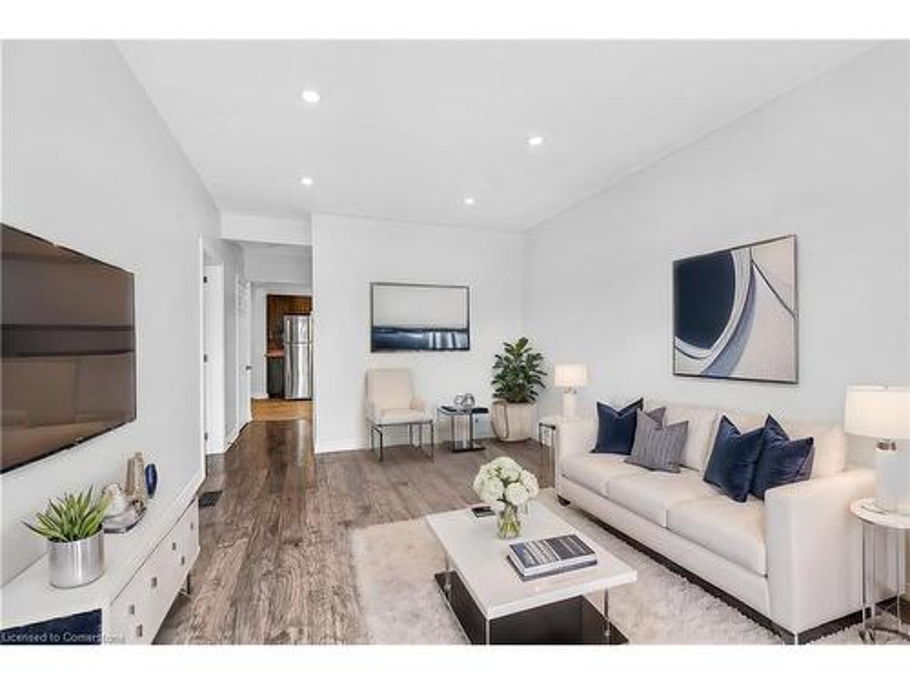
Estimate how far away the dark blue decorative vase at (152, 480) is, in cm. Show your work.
Opposite edges: (150, 462), (153, 497)
Physical span ~ 17.2 cm
Span in pixels = sqrt((153 - 150)**2 + (497 - 462)**2) = 35 px
Focal length ~ 430 px
Depth = focal length * physical span / span in pixels = 430 * 17.2 / 35 = 211.3 cm
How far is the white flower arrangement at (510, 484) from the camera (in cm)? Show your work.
Opposite edges: (472, 484), (538, 484)
Physical span ~ 30.0 cm
Span in pixels = 538 - 472 = 66 px
Depth = focal length * physical span / span in pixels = 430 * 30.0 / 66 = 195.5 cm
